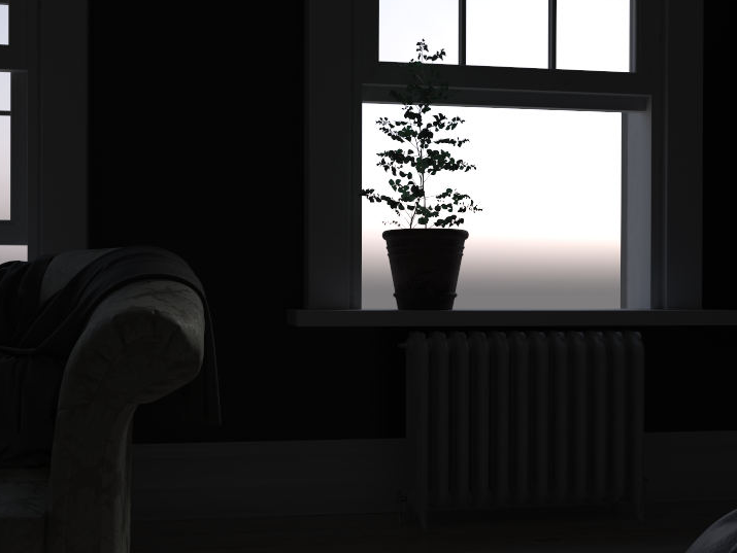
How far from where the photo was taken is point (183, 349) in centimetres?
228

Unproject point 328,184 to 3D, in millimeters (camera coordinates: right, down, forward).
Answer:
(-175, -395, 3949)

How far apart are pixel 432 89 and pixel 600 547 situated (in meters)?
1.95

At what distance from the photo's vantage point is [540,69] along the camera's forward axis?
4212mm

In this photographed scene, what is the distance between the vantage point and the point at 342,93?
3971mm

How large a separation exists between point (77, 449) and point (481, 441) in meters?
2.01

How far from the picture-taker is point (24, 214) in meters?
3.74

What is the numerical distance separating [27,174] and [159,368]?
1.85 m

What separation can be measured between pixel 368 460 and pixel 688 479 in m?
1.55

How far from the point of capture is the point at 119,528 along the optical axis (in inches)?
90.1

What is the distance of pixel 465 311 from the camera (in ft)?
12.8

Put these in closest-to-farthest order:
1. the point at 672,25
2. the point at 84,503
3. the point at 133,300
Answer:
1. the point at 84,503
2. the point at 133,300
3. the point at 672,25

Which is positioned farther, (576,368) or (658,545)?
(576,368)

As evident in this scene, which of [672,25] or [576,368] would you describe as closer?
[576,368]

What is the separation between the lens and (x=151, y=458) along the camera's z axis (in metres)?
3.87

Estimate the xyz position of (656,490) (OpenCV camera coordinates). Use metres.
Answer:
(1.35, 1.01, 4.37)

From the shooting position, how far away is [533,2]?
4.23m

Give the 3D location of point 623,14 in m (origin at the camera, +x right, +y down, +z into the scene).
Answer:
(1.17, -1.20, 4.33)

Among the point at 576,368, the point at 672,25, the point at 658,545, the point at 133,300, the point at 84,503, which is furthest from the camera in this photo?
the point at 672,25

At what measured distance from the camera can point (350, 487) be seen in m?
4.06

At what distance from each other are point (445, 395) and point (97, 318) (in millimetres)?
1796

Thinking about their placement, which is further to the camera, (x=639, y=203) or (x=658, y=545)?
(x=639, y=203)

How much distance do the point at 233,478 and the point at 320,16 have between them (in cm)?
204
